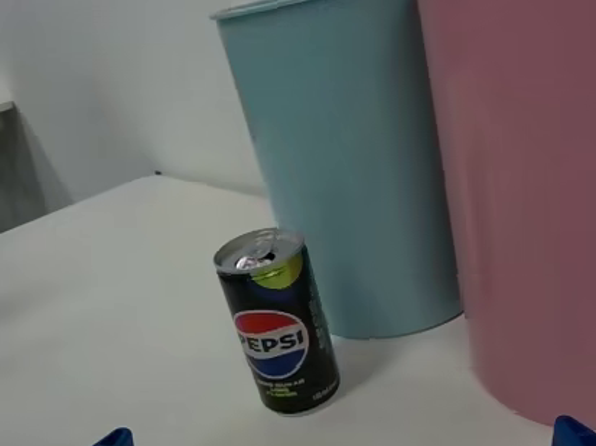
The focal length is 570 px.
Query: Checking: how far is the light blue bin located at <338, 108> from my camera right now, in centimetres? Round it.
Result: About 32 centimetres
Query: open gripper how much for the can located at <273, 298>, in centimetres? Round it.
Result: About 5 centimetres
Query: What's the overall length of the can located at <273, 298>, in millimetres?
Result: About 112 millimetres
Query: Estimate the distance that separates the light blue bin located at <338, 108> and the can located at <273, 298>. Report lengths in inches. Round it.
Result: About 4 inches
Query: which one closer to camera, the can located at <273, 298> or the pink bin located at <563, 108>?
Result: The pink bin
